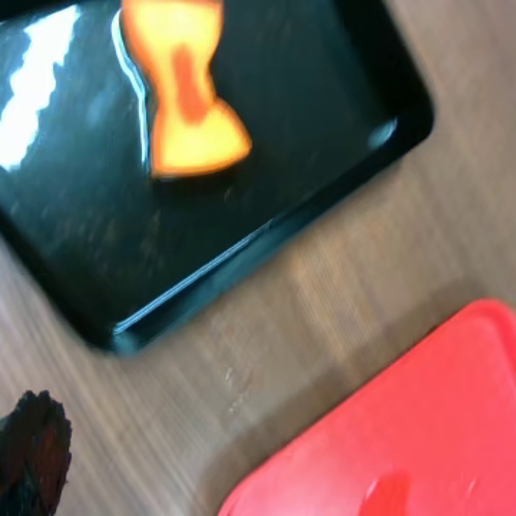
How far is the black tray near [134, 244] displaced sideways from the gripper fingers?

95 millimeters left.

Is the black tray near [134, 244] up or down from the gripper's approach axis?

Down.

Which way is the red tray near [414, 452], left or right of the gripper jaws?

Right.

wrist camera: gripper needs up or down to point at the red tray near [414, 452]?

Down.

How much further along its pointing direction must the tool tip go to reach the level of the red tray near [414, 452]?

188 millimeters.

